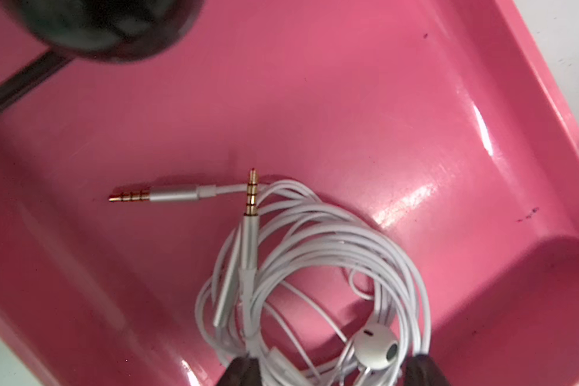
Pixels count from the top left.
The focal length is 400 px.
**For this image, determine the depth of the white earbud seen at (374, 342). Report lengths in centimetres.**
approx. 14.4 cm

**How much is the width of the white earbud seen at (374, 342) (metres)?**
approx. 0.016 m

